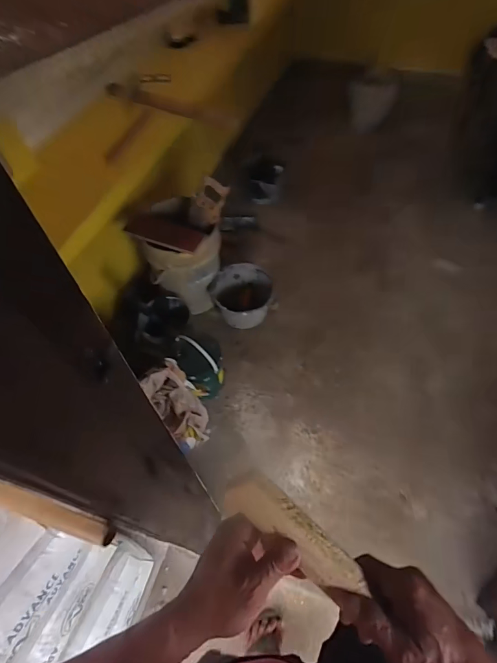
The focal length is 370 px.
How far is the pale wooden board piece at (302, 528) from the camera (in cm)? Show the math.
Endpoints: (227, 488), (369, 594)
Actual span ≈ 15.4 cm
Span in pixels = √((369 - 227)² + (594 - 488)²) = 177 px
Distance = focal length · actual span / span in pixels = 370 · 15.4 / 177 = 32.2 cm
